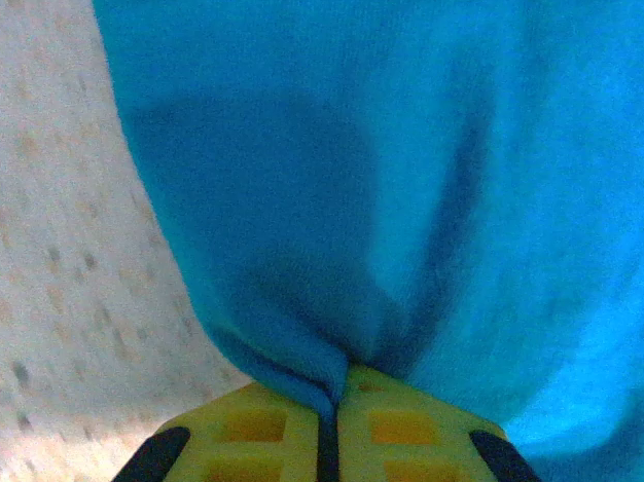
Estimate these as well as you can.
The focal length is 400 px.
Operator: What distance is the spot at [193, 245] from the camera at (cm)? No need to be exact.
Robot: 8 cm.
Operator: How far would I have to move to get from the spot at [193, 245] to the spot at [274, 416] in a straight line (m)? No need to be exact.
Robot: 0.04 m.
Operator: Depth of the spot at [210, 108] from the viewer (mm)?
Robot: 83 mm.
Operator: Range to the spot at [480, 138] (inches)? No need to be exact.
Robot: 4 in.
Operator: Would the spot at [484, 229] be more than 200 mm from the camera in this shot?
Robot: No.
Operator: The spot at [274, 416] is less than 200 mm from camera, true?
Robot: Yes.
